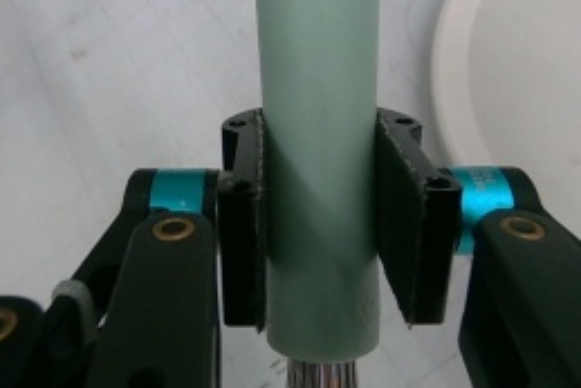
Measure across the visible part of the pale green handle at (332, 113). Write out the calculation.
Physical span ≈ 1.8 cm
Opposite edges: (265, 113), (375, 113)
Span in the image = 375 - 265 = 110 px
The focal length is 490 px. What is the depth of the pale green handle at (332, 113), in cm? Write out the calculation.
Depth = focal length · physical span / span in the image = 490 · 1.8 / 110 = 8.0 cm
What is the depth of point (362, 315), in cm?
8.4
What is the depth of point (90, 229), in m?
0.213
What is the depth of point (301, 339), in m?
0.083
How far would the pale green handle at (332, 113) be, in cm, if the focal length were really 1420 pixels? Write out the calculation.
Depth = focal length · physical span / span in the image = 1420 · 1.8 / 110 = 23.2 cm
